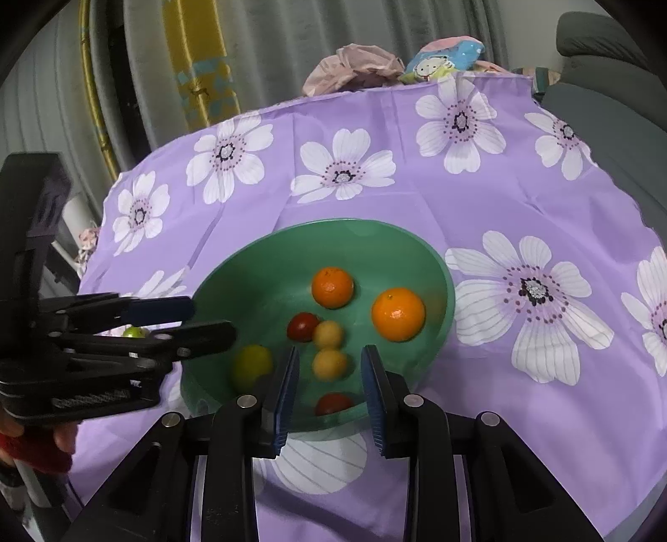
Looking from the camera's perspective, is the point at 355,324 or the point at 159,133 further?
the point at 159,133

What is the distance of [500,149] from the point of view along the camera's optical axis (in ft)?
1.479

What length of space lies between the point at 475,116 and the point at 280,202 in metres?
0.484

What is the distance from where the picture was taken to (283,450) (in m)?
0.153

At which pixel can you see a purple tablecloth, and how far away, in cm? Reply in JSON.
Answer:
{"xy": [417, 200], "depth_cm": 42.8}

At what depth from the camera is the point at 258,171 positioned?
0.565 m

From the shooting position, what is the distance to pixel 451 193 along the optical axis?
45.0 centimetres

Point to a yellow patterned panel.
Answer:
(199,61)

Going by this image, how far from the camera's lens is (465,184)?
1.572 feet

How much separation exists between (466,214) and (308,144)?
1.268ft

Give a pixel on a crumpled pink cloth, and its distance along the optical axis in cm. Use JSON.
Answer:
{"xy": [354, 69], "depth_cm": 46.1}

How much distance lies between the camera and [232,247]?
406 millimetres

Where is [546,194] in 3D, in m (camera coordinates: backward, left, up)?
(-0.376, -0.430, 0.163)

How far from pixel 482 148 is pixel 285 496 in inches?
26.51

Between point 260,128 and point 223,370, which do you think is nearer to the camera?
point 223,370

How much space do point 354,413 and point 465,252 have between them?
0.273 metres

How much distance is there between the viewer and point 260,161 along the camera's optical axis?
0.561 m

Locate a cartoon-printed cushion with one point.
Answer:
[447,57]

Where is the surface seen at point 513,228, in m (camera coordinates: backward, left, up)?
(-0.342, -0.289, 0.073)

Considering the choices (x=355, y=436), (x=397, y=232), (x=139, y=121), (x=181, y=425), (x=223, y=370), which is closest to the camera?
(x=181, y=425)

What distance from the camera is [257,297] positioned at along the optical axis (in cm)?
26.2
